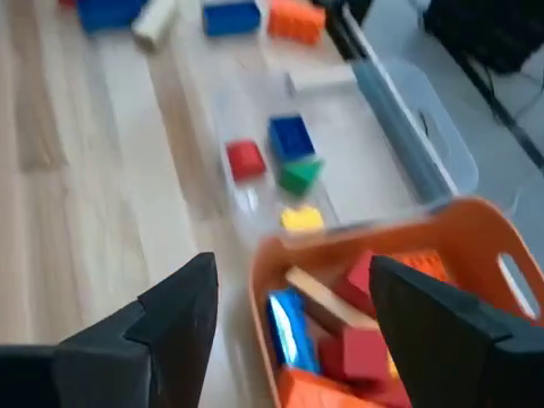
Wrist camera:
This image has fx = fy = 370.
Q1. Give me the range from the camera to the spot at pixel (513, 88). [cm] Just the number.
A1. 185.1

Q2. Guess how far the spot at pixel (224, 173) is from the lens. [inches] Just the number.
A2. 13.7

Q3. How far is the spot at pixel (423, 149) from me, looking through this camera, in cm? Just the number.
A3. 35.7

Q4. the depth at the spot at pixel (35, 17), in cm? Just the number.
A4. 39.9

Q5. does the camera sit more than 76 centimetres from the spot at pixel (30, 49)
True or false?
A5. false

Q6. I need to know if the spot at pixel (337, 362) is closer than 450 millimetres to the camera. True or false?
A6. true

